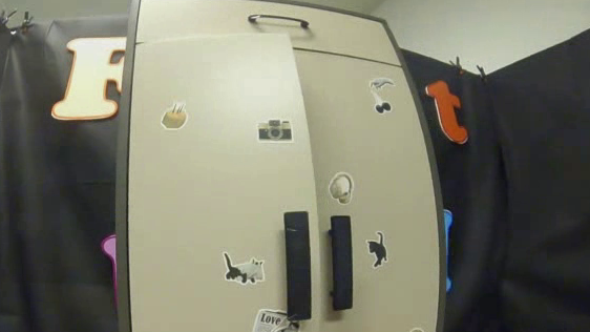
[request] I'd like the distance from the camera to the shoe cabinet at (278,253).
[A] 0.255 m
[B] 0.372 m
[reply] B
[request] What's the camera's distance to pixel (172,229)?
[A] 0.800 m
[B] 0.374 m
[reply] B
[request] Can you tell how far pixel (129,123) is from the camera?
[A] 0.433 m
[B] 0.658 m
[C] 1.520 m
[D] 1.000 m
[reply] A
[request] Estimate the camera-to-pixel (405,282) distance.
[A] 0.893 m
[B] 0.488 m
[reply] B
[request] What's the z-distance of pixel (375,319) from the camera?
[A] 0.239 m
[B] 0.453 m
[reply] B
